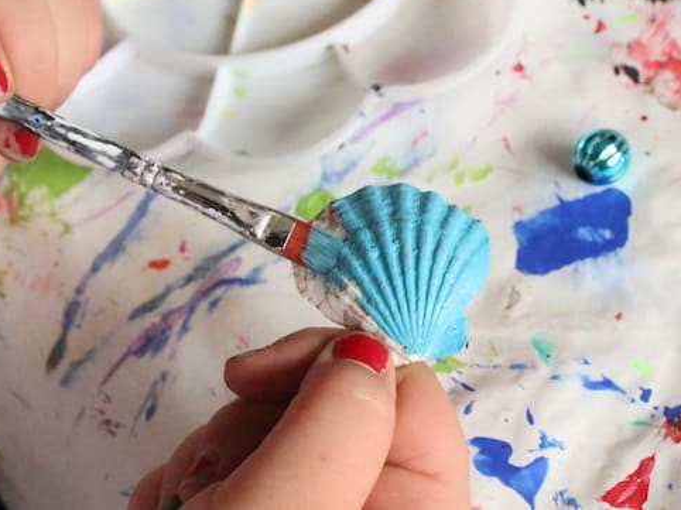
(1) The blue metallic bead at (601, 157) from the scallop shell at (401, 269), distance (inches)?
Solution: ~3.4 inches
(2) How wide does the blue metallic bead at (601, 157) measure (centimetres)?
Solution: ~1.4 centimetres
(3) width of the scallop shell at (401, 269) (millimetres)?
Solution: ~35 millimetres
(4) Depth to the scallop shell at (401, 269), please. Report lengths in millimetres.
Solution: ~287 millimetres
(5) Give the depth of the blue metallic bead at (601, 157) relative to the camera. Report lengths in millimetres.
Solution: ~353 millimetres
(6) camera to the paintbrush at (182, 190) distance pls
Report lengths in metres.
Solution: ~0.311 metres
